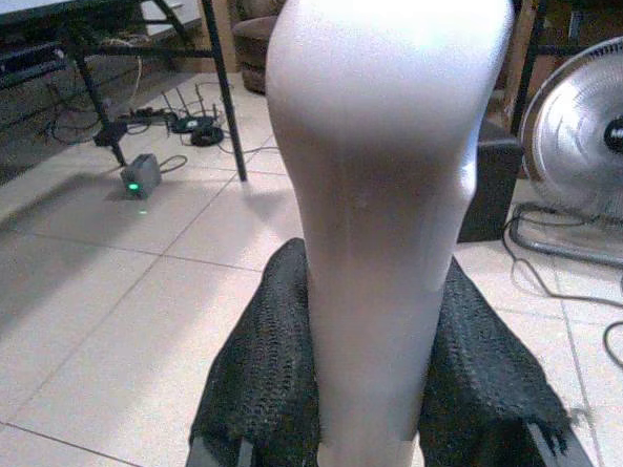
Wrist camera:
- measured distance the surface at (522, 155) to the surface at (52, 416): 1.091 m
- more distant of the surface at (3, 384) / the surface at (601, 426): the surface at (3, 384)
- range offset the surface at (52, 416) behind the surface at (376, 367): 0.732 m
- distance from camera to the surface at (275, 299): 0.070 m
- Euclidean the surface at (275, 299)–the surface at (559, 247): 1.143 m
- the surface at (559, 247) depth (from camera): 1.032 m
